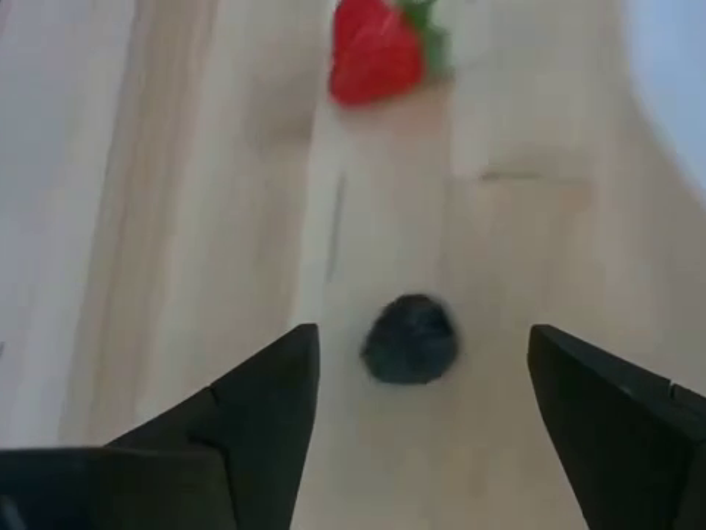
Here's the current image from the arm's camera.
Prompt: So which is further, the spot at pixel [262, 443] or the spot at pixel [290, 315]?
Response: spot at pixel [290, 315]

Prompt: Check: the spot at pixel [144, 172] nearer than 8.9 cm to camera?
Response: no

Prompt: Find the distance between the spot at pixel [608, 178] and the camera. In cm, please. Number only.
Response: 13.6

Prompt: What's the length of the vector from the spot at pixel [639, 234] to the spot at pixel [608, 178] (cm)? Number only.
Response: 1.9

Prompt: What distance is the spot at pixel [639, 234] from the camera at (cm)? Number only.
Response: 13.0

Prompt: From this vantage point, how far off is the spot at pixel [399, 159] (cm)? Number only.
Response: 15.4

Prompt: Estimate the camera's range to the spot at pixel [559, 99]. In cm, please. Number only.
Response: 14.5

